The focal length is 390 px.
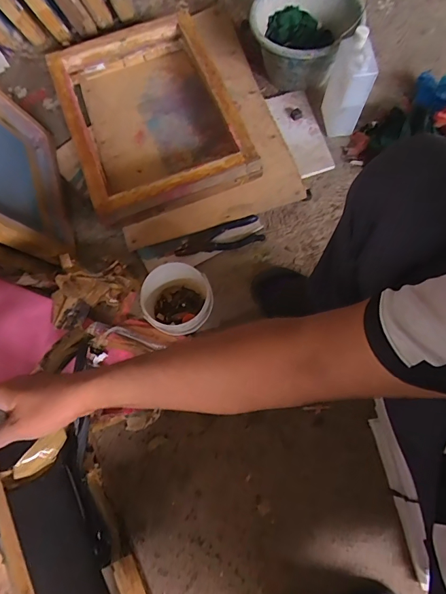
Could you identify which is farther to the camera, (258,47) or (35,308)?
(258,47)

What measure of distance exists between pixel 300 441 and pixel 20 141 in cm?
84.3

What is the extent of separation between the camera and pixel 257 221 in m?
0.864

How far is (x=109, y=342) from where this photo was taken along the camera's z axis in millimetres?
749

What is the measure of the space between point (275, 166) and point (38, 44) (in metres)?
0.690

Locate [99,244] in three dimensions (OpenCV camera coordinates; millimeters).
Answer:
(-274, -117, 874)

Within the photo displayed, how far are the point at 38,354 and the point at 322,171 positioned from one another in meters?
0.711

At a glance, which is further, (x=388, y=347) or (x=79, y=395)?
(x=79, y=395)

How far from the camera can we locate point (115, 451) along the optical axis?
724mm

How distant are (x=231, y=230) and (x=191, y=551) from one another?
615 millimetres

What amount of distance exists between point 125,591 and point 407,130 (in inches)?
39.62

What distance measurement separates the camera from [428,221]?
325mm

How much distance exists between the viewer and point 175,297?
0.819 m

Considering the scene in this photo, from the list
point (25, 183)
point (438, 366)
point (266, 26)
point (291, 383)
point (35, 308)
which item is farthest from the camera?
point (266, 26)

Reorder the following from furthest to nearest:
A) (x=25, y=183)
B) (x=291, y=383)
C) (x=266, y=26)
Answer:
(x=266, y=26), (x=25, y=183), (x=291, y=383)

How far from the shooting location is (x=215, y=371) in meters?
0.413

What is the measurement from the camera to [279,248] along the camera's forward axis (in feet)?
2.813

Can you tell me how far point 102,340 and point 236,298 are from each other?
0.915 ft

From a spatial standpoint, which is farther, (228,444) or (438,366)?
(228,444)

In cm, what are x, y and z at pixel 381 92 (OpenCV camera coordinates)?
(37.5, -48.6, 93.1)

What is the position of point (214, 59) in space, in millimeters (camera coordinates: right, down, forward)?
(-20, -554, 912)

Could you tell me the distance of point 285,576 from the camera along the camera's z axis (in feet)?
2.210

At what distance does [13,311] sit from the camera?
0.708 meters
